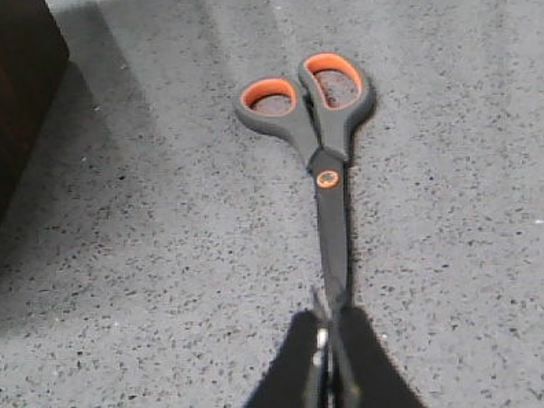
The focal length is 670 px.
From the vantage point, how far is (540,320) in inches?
9.70

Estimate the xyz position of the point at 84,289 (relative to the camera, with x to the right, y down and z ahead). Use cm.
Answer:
(-8.5, 3.9, 31.8)

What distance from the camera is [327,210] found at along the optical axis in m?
0.310

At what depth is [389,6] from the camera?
462 mm

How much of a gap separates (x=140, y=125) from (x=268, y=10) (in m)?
0.149

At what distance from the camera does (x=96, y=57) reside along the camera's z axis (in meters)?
0.501

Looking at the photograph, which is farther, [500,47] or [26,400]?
[500,47]

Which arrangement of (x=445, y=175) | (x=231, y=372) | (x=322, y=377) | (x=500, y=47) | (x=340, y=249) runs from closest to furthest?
(x=322, y=377) → (x=231, y=372) → (x=340, y=249) → (x=445, y=175) → (x=500, y=47)

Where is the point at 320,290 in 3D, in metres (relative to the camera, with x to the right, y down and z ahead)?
(0.021, 0.036, 0.284)

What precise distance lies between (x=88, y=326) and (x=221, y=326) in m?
0.061

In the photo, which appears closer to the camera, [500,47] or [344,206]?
[344,206]

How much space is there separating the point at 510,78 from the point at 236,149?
158mm

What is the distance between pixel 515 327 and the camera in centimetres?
24.7

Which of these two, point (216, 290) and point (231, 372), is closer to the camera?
point (231, 372)

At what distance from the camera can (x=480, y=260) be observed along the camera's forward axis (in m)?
0.275

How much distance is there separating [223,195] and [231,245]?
37 mm

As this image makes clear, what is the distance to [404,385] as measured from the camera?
0.087 meters

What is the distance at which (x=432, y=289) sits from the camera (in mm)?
270

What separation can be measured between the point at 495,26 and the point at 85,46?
301mm

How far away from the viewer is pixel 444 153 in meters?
0.331

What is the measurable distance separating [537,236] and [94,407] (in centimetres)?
19.0

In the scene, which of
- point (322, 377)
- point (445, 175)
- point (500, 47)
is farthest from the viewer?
point (500, 47)

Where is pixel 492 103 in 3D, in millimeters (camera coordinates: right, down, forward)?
(118, -54, 352)
